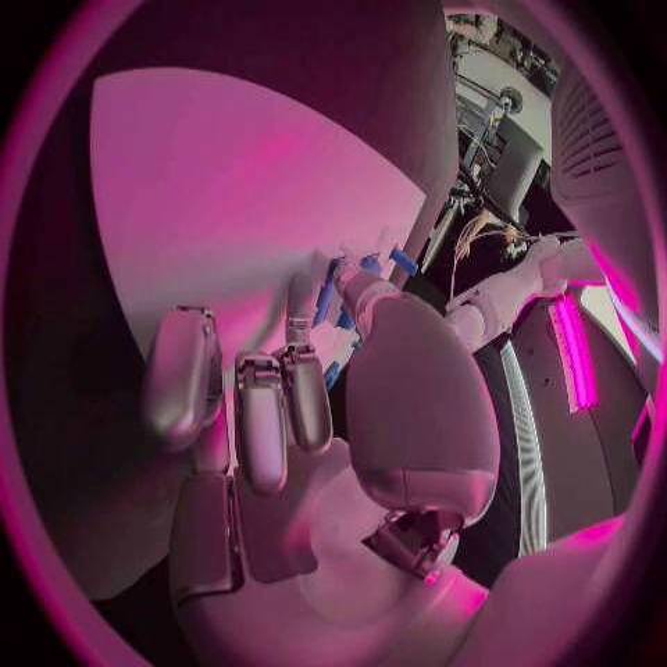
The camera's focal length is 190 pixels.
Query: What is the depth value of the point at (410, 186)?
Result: 19.3 centimetres.
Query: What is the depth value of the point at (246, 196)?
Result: 6.4 centimetres.
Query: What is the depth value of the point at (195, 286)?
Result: 6.6 centimetres.
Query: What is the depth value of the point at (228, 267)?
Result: 7.6 centimetres.
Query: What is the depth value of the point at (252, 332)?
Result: 11.3 centimetres.
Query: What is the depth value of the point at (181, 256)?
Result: 5.5 centimetres.
